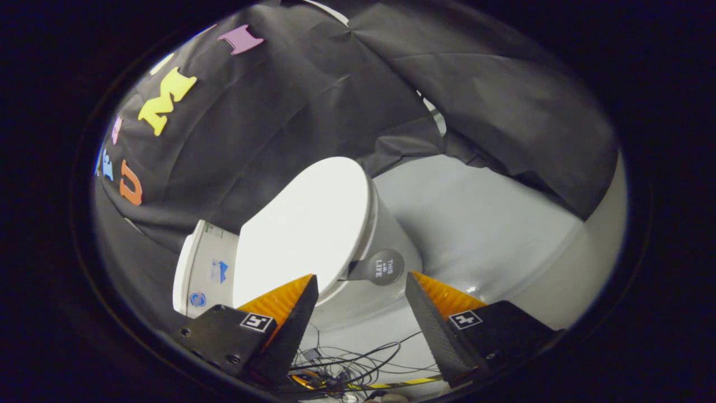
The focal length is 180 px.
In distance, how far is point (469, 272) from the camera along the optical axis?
0.38 metres

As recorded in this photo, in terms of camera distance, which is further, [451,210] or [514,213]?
[451,210]

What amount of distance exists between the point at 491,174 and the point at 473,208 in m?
0.18

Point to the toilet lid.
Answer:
(305,235)

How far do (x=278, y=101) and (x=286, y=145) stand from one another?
28.3 centimetres

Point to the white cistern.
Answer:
(201,273)

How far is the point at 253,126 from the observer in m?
0.69

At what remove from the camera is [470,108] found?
378 millimetres

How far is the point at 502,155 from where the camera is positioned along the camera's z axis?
401 millimetres

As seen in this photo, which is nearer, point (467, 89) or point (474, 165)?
point (467, 89)

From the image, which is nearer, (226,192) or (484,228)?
(484,228)

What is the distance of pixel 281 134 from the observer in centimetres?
78.4

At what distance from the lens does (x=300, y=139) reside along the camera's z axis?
85.1 centimetres

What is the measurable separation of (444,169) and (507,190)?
0.28 metres

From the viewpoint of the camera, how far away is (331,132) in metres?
0.88

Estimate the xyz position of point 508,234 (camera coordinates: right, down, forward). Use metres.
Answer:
(0.400, 0.094, 0.369)

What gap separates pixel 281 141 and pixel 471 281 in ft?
3.37

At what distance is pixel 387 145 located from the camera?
2.925 ft

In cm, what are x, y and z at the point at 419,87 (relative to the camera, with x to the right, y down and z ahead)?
(20.3, -47.9, 48.7)
